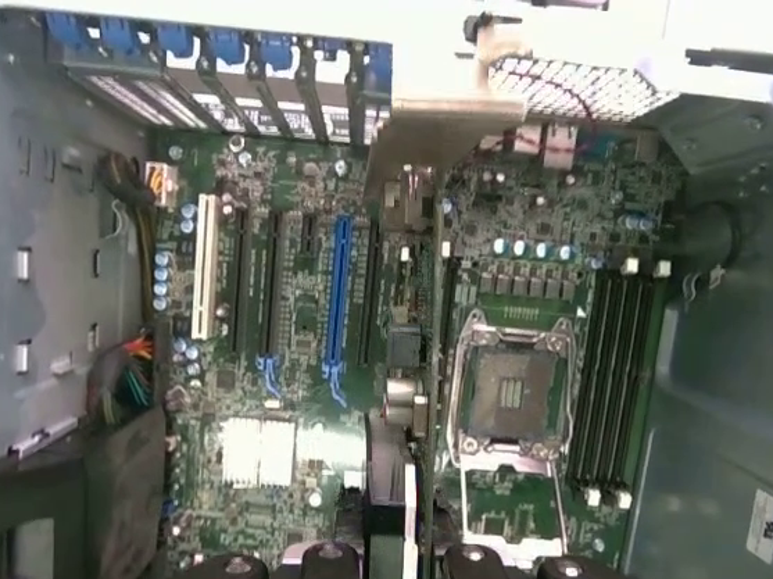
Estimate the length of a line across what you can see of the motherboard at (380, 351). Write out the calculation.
True span ≈ 30.5 cm
Edges: (173, 349), (654, 354)
Span in pixels = sqrt((654 - 173)^2 + (354 - 349)^2) = 481 px
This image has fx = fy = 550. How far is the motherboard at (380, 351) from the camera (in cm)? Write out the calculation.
Distance = focal length * true span / span in pixels = 550 * 30.5 / 481 = 34.9 cm
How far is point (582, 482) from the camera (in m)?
0.353
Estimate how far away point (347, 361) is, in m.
0.346
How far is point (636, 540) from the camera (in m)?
0.354
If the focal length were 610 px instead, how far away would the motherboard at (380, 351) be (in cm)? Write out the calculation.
Distance = focal length * true span / span in pixels = 610 * 30.5 / 481 = 38.7 cm
